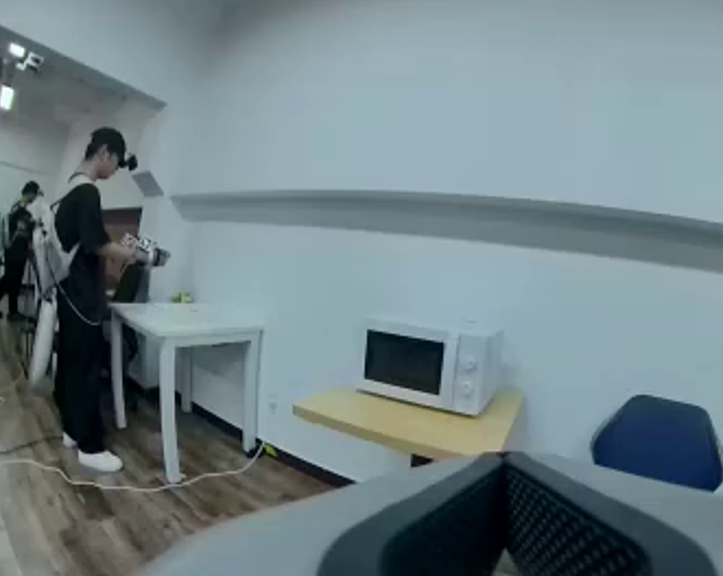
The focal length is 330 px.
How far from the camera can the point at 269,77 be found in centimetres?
206.3

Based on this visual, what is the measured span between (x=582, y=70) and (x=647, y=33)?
391 millimetres

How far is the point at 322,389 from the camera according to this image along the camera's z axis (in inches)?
69.53

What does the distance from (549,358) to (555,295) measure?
26.5cm

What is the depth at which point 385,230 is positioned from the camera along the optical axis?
1629 millimetres

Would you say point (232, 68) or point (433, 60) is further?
point (232, 68)

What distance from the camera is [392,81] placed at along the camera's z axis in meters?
1.513

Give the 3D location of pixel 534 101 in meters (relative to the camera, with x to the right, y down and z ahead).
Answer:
(0.644, -0.789, 1.116)

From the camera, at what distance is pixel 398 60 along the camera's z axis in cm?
151.2

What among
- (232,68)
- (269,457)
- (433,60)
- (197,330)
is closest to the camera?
(433,60)

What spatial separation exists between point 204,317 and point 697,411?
2.384 meters

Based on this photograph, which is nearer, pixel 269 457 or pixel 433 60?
pixel 433 60

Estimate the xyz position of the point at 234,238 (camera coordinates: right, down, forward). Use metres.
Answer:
(-0.844, -0.319, 2.286)

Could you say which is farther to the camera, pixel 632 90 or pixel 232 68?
pixel 232 68

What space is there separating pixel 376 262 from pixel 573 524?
1593 mm

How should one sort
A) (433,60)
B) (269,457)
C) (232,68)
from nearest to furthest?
(433,60) → (269,457) → (232,68)

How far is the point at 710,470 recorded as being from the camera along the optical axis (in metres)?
0.540

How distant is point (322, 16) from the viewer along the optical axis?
1.903 m

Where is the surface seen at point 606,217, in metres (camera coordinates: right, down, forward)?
(0.917, -0.296, 1.015)

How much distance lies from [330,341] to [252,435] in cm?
86.6

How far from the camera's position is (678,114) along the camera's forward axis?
30.85 inches

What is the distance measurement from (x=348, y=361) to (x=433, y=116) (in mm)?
1223

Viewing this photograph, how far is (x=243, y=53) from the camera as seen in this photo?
231.8cm
